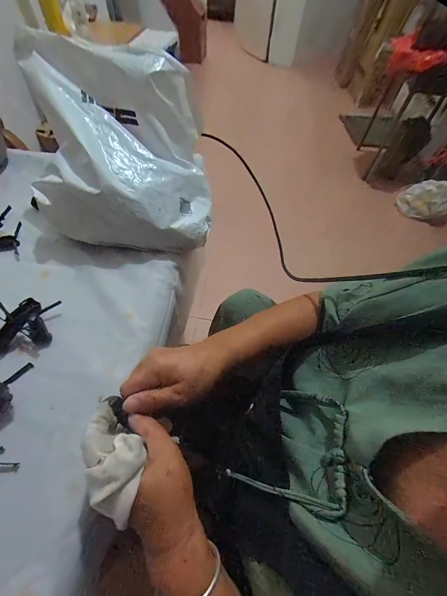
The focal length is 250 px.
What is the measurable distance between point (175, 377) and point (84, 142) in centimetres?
36.2

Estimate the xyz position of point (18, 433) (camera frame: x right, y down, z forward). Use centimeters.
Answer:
(-24.1, 16.1, 26.6)

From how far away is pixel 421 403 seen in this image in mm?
173

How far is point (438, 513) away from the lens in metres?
0.140

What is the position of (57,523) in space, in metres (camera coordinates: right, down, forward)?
(-0.171, 0.232, 0.225)

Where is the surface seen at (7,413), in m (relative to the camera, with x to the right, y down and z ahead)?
(-0.261, 0.141, 0.275)

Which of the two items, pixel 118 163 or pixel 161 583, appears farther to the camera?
pixel 118 163

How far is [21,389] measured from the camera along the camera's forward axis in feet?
0.960

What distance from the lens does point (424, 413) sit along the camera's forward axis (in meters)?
0.168

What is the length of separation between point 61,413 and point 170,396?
160 mm

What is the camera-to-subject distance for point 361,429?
0.190 meters

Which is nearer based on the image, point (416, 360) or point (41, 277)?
point (416, 360)

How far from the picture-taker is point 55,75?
15.80 inches

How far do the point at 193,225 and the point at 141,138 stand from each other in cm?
17.1

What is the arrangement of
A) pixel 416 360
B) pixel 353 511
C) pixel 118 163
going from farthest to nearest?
pixel 118 163 > pixel 416 360 > pixel 353 511

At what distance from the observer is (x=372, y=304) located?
24.8 cm

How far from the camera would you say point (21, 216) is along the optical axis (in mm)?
465

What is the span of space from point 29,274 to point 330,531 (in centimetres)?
50.4

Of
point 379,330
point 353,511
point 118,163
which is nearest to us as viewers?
point 353,511

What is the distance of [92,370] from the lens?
31.9 centimetres

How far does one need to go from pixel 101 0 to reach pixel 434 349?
2.759 metres

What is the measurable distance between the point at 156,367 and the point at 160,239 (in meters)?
0.261
